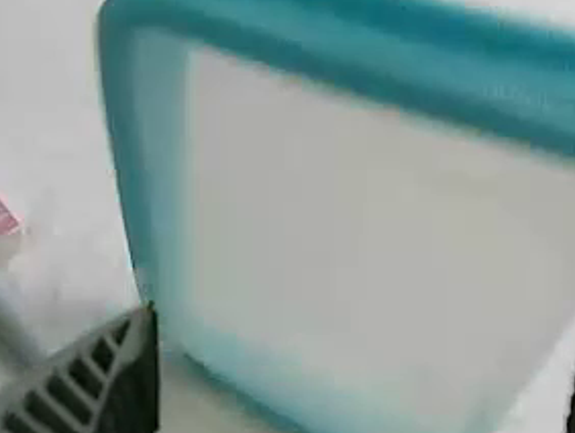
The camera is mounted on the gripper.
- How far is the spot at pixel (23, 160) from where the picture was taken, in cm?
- around 36.5 cm
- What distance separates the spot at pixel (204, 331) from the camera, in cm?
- around 30.4 cm
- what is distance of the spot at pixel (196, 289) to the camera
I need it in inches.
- around 11.2 in
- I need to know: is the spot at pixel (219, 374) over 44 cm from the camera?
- no
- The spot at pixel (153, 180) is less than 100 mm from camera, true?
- no
